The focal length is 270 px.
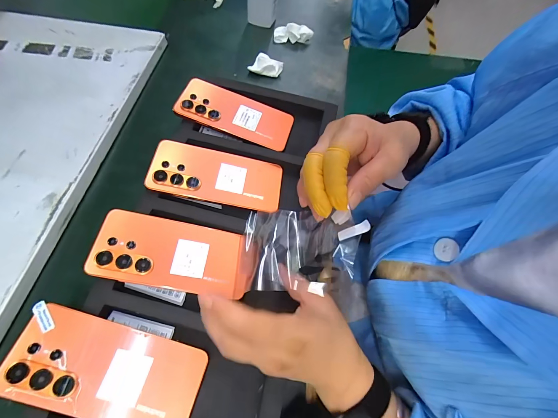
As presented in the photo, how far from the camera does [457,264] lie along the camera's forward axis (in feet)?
0.726

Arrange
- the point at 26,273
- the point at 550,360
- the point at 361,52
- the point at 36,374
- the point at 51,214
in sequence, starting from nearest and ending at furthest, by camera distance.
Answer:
the point at 550,360, the point at 36,374, the point at 26,273, the point at 51,214, the point at 361,52

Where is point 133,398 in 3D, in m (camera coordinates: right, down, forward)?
(-0.134, 0.175, 0.238)

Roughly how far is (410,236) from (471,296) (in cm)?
6.7

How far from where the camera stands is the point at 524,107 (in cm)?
20.4

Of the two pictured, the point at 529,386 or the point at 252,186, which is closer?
the point at 529,386

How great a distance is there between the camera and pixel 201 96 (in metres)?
0.402

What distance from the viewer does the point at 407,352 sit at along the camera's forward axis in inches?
8.80

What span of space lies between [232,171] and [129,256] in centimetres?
16.1

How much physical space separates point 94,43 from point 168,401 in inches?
23.38

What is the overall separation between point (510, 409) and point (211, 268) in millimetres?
264

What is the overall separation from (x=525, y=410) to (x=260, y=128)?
0.387 m

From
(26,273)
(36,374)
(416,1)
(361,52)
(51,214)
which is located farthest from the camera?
(416,1)

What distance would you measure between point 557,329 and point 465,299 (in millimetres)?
46

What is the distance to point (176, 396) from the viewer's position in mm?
247

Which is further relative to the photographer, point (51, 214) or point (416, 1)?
point (416, 1)

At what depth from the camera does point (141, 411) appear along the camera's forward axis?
0.772 feet

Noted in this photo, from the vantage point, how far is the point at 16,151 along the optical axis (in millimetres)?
353

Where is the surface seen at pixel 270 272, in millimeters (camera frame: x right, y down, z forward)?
(-9, 64, 269)

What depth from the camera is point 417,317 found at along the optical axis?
0.213 metres

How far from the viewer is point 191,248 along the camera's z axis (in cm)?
30.5

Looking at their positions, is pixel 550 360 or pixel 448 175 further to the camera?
pixel 448 175

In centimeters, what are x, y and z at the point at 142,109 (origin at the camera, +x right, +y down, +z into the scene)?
(-21.8, -15.9, 42.5)
